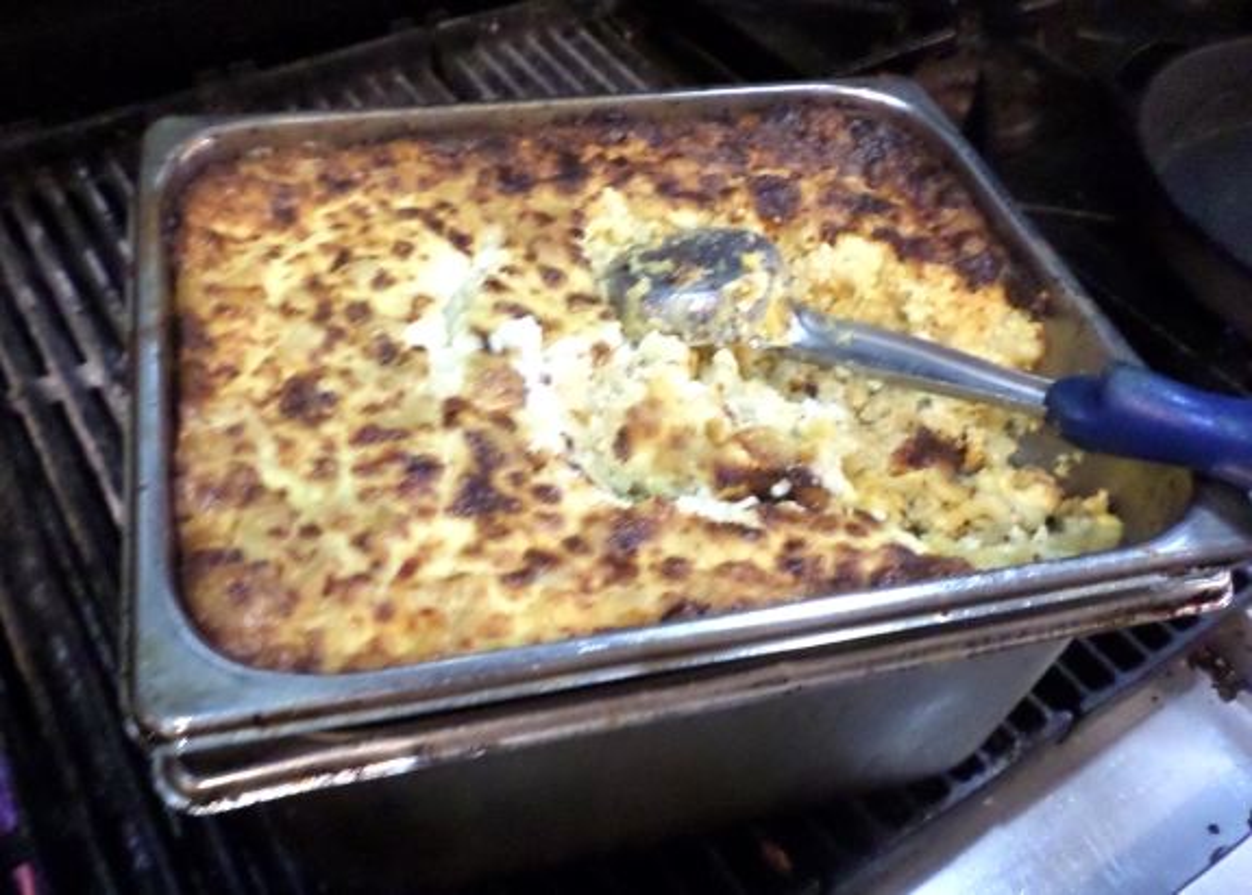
Could you estimate how far the metal spoon handle located at (913, 362) is from the camera in cm? -> 45.3 centimetres.
For my lab report, what is the width of the metal spoon handle located at (913, 362) in cm? -> 1.4 centimetres.
